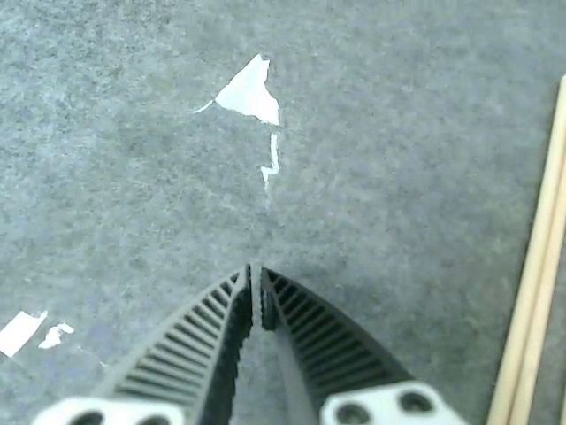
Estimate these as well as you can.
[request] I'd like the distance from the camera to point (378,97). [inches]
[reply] 6.9 inches
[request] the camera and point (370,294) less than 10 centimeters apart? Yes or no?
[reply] No
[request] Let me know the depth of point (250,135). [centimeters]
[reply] 16.9 centimeters
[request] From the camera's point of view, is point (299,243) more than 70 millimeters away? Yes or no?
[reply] Yes
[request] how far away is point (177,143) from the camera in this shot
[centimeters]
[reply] 16.7 centimeters
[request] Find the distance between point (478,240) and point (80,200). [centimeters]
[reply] 15.9 centimeters
